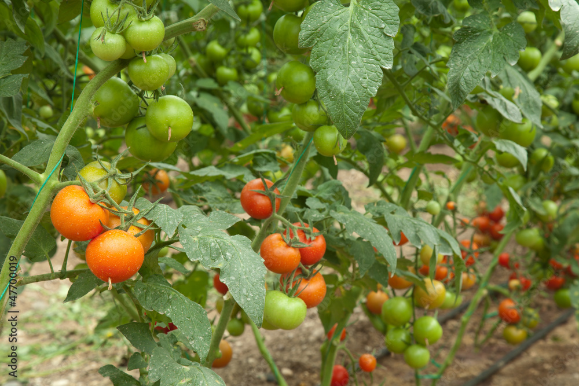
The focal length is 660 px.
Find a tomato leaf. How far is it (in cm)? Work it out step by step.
Location: (226, 257)
Opposite edges: (186, 206), (262, 319)
Span in pixels = sqrt((262 - 186)^2 + (319 - 206)^2) = 136 px
Real span ≈ 13.8 cm
Distance = focal length * real span / span in pixels = 660 * 13.8 / 136 = 67.0 cm
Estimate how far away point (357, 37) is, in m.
0.677
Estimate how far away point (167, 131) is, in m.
0.703
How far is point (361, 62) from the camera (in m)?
0.666
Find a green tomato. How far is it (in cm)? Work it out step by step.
Location: (146, 143)
Opposite edges: (127, 128), (167, 157)
Span in pixels = sqrt((167 - 127)^2 + (157 - 128)^2) = 49 px
Real span ≈ 5.5 cm
Distance = focal length * real span / span in pixels = 660 * 5.5 / 49 = 74.1 cm
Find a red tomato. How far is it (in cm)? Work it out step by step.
Location: (257, 199)
Opposite edges: (250, 181), (266, 218)
Span in pixels = sqrt((266 - 250)^2 + (218 - 181)^2) = 40 px
Real span ≈ 5.1 cm
Distance = focal length * real span / span in pixels = 660 * 5.1 / 40 = 84.1 cm
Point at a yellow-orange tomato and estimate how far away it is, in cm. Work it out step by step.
Location: (114, 256)
Opposite edges: (86, 259), (144, 252)
Span in pixels = sqrt((144 - 86)^2 + (259 - 252)^2) = 58 px
Real span ≈ 5.6 cm
Distance = focal length * real span / span in pixels = 660 * 5.6 / 58 = 63.7 cm
